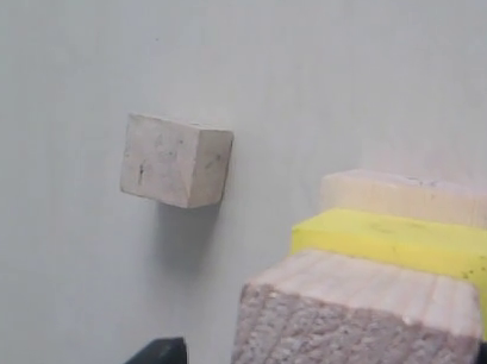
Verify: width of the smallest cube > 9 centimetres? no
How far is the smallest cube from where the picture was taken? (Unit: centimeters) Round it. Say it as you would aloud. twenty-nine centimetres
